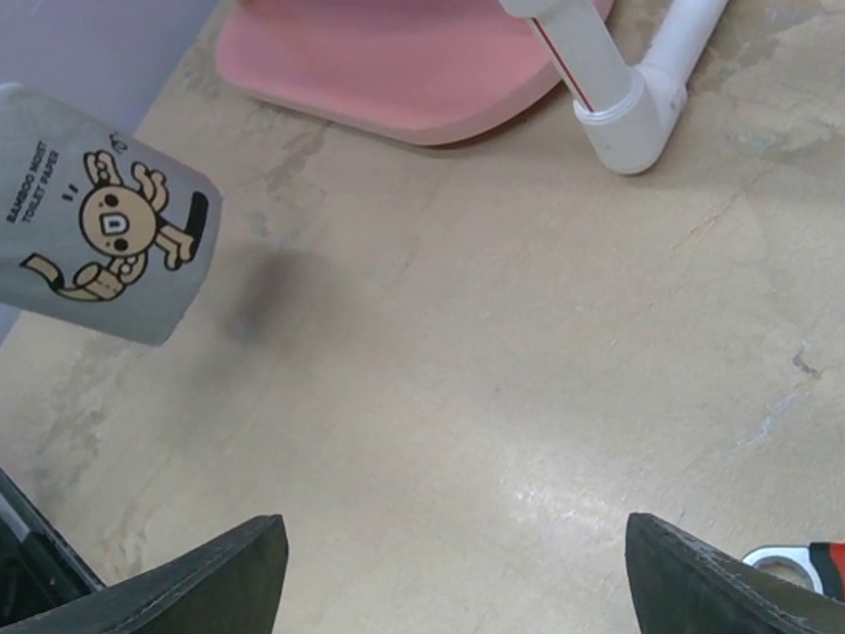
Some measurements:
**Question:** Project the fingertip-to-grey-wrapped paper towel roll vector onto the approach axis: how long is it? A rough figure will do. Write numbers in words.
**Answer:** Twenty centimetres

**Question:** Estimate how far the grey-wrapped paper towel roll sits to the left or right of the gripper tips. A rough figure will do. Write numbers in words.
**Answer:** Left by eighteen centimetres

